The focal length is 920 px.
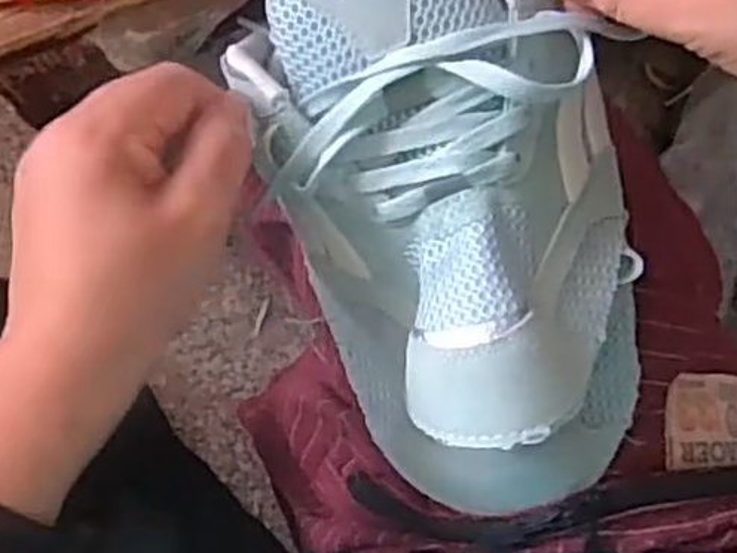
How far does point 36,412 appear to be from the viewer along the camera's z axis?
289mm

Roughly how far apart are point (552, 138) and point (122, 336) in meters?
0.167

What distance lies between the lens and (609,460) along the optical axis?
0.360m

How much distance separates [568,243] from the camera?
0.340 meters

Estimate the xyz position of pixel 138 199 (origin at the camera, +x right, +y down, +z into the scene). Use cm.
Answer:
(-7.4, -2.5, 29.6)

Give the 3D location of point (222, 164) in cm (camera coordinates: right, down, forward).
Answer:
(-5.0, -3.9, 31.4)

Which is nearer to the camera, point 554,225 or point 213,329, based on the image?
point 554,225

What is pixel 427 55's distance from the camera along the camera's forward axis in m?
0.315

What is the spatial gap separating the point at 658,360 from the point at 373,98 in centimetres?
15.6

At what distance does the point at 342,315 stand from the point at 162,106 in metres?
0.121

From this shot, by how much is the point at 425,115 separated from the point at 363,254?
6.0cm

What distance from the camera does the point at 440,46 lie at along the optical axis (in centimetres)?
31.8

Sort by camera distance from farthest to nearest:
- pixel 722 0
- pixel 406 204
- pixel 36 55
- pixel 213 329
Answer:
1. pixel 213 329
2. pixel 36 55
3. pixel 406 204
4. pixel 722 0

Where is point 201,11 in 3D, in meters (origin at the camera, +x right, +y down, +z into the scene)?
(-0.069, -0.110, 0.378)

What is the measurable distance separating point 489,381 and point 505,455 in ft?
0.201

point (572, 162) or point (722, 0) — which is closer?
point (722, 0)

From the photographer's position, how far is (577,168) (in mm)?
348

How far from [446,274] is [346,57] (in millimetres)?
86

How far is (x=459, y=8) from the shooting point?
0.326 meters

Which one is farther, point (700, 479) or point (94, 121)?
point (700, 479)

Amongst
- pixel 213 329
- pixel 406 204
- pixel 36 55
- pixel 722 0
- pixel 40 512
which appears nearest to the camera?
pixel 722 0

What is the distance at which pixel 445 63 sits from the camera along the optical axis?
12.32 inches

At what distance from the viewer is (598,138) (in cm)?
35.6
